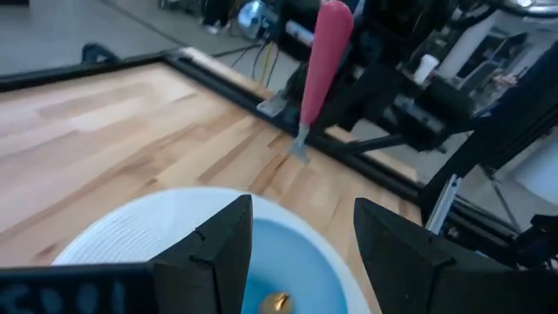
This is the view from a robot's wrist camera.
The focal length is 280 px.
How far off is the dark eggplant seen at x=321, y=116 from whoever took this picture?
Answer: I can't spot any dark eggplant.
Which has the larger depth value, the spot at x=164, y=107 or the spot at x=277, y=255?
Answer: Of the spot at x=164, y=107 and the spot at x=277, y=255, the one with the larger depth is the spot at x=164, y=107.
